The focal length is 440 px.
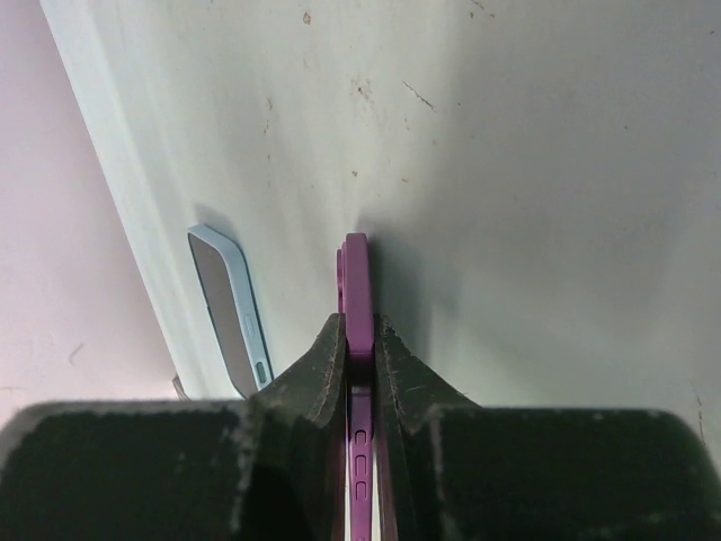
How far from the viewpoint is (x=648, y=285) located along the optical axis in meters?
0.101

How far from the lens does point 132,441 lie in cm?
3.2

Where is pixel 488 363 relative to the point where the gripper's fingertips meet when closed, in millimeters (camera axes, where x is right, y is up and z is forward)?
(45, -17, 0)

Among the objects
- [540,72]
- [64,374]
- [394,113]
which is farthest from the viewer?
[64,374]

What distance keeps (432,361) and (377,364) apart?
3.11 inches

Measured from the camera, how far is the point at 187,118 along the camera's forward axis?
0.288 m

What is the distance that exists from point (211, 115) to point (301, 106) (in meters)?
0.100

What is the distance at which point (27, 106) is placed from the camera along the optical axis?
22.00 inches

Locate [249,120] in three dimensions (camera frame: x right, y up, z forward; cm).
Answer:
(-5.6, 7.4, 22.4)

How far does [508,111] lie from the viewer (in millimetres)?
114

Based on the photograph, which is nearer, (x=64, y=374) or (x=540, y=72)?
(x=540, y=72)

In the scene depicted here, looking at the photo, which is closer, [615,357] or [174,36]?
[615,357]

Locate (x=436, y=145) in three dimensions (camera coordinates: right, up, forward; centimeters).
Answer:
(2.4, 3.7, 13.6)

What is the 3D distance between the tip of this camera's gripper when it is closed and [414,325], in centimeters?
3.4

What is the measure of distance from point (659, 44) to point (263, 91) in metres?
0.162

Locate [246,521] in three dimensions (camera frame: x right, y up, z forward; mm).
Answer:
(-8, -17, 29)

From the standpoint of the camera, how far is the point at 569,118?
0.102 meters

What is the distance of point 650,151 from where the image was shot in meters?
0.092

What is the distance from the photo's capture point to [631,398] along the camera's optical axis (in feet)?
0.370

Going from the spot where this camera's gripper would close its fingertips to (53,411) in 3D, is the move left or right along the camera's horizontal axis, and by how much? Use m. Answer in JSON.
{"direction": "left", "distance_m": 0.023}

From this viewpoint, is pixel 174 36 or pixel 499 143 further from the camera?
pixel 174 36

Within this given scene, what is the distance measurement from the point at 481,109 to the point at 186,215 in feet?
0.968

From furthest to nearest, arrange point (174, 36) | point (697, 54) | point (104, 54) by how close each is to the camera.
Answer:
point (104, 54) → point (174, 36) → point (697, 54)

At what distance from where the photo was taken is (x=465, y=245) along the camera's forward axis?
5.54 inches

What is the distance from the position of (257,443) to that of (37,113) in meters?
0.703

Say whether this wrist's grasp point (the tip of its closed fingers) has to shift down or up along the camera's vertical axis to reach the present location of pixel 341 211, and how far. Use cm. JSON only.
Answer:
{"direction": "up", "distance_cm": 4.0}

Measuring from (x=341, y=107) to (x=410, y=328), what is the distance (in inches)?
3.50
